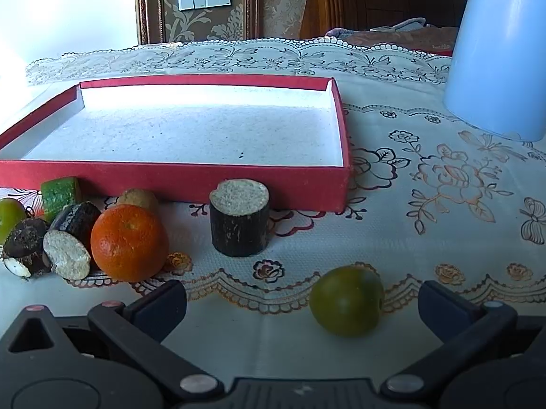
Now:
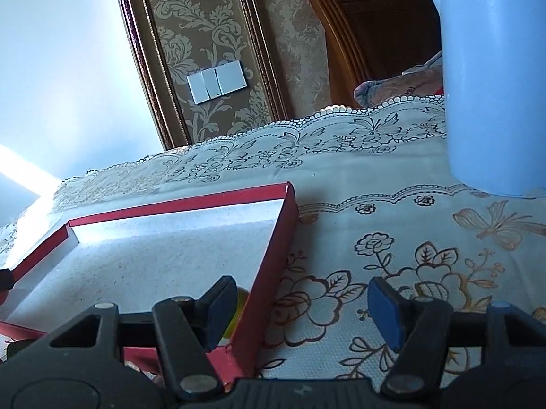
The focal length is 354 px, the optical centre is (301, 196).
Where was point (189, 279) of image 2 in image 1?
[245, 137]
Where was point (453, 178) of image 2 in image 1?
[448, 111]
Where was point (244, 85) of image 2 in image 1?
[228, 3]
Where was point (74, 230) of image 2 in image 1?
[83, 92]
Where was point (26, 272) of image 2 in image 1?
[32, 126]
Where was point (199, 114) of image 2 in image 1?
[179, 20]
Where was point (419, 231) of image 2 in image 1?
[435, 136]
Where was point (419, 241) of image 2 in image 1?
[437, 142]
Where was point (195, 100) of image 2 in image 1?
[180, 6]
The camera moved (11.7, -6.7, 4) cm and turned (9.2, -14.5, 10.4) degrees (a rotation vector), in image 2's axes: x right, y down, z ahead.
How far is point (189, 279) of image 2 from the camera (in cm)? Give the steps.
Match in image 1: (245, 137)
Lens distortion: too large to triangulate
Depth by eye ≈ 27.4 cm
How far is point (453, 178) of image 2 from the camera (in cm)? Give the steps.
Match in image 1: (448, 111)
Lens distortion: too large to triangulate
Depth by eye ≈ 32.2 cm
